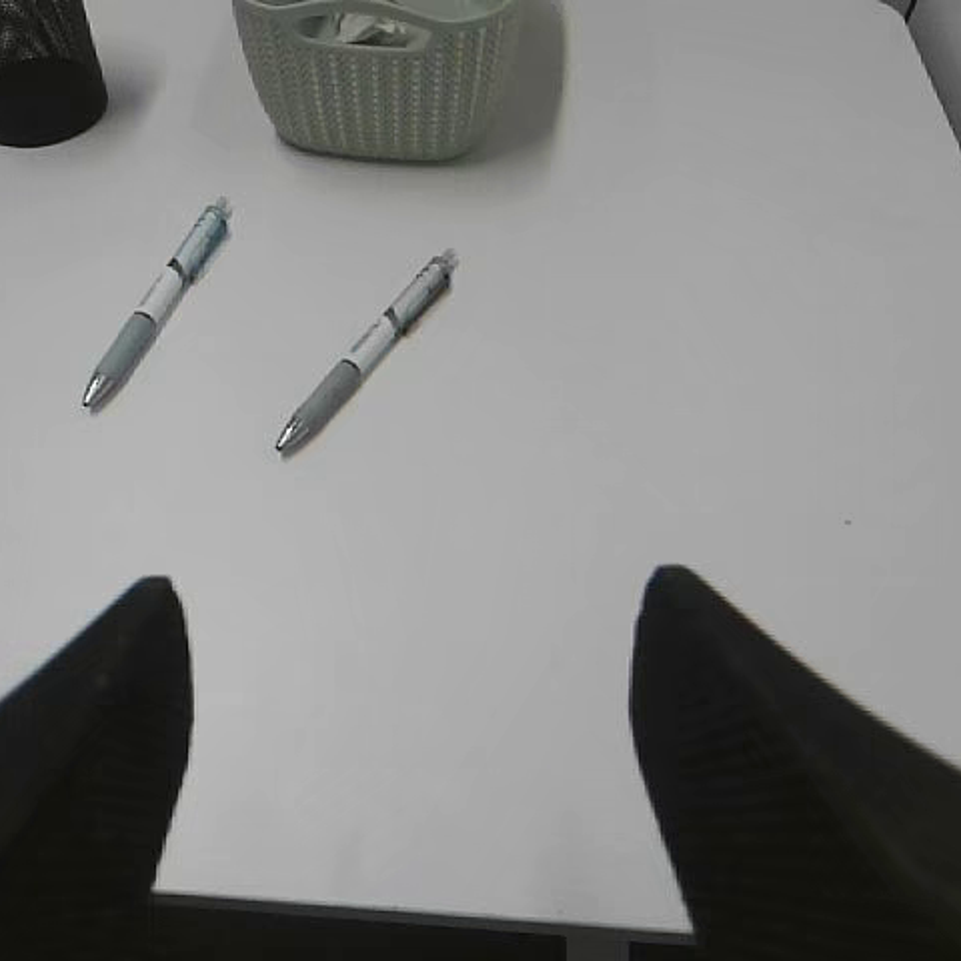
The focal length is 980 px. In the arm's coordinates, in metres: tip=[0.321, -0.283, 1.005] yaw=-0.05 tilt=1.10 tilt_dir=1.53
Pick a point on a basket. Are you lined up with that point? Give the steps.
Basket: at (393, 93)
Spot straight below the gripper: below the picture
Gap right in the picture: about -0.007 m
Gap up in the picture: about 0.397 m
Picture right, in the arm's axes = (cos(yaw), sin(yaw)) = (cos(-0.05), sin(-0.05)) = (0.999, -0.050)
Picture up, in the arm's axes = (-sin(yaw), cos(yaw)) = (0.050, 0.999)
Move = gap right * picture right + gap up * picture up = -0.007 * (0.999, -0.050) + 0.397 * (0.050, 0.999) = (0.013, 0.397) m
Goal = tip + move = (0.321, -0.283) + (0.013, 0.397) = (0.334, 0.114) m
Length of the move = sqrt(0.013^2 + 0.397^2) = 0.397 m
Lined up (within 0.02 m)? 0.397 >= 0.02, so no
